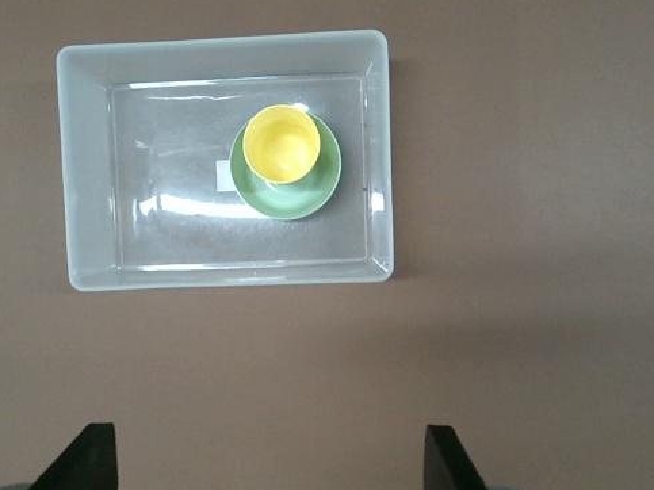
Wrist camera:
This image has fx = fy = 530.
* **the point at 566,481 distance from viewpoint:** 61.3cm.
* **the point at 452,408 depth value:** 61.0cm.
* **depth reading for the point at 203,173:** 60.4cm.
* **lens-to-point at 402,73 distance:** 60.7cm.
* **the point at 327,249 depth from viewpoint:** 60.9cm.
